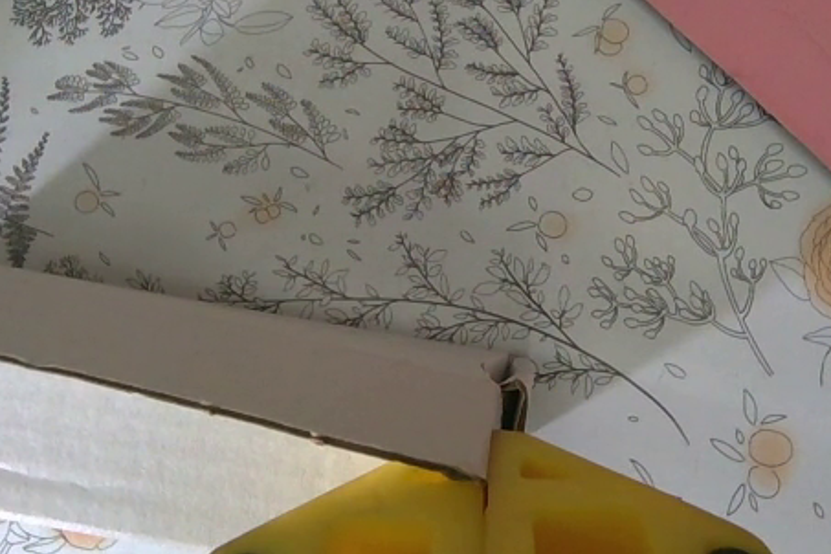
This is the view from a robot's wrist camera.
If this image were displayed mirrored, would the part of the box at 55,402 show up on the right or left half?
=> right
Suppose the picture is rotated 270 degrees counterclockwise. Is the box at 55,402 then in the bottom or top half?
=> top
